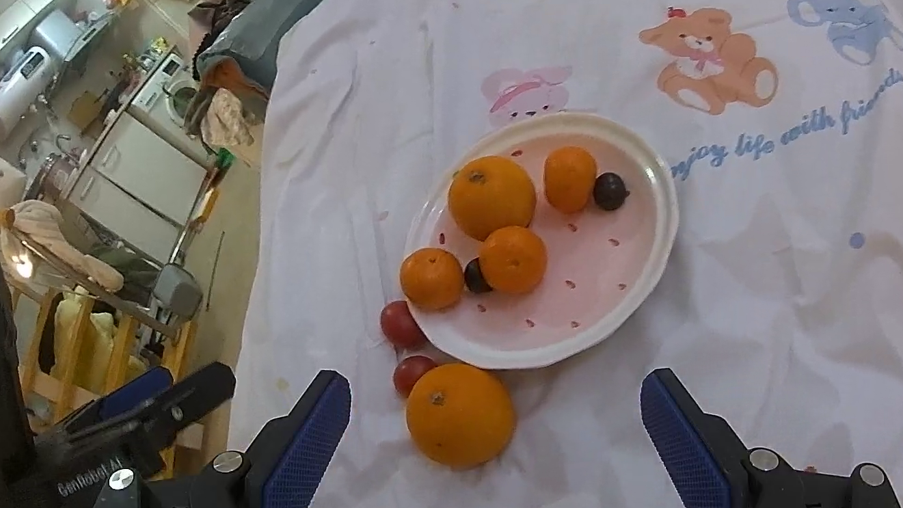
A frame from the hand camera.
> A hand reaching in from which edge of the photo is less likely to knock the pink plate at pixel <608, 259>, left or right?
left
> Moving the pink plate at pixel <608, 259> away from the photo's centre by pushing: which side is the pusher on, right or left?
left
